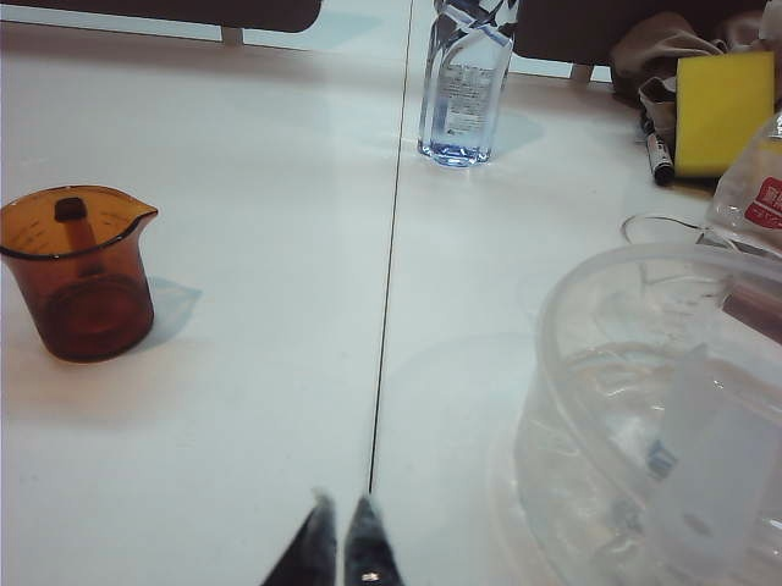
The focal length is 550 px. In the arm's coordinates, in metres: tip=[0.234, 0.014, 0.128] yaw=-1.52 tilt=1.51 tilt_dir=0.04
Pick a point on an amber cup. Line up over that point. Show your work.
Amber cup: at (71, 304)
Where the gripper would land: below the image
Error right in the image ~ -0.126 m
Error up in the image ~ 0.131 m
Image right, in the arm's axes = (cos(yaw), sin(yaw)) = (cos(-1.52), sin(-1.52)) = (0.051, -0.999)
Image up, in the arm's axes = (-sin(yaw), cos(yaw)) = (0.999, 0.051)
Move = error right * image right + error up * image up = -0.126 * (0.051, -0.999) + 0.131 * (0.999, 0.051) = (0.124, 0.133) m
Target = tip + move = (0.234, 0.014) + (0.124, 0.133) = (0.358, 0.147) m
Distance to move = sqrt(0.124**2 + 0.133**2) = 0.182 m
Lined up to begin with (within 0.02 m)? 0.182 >= 0.02, so no
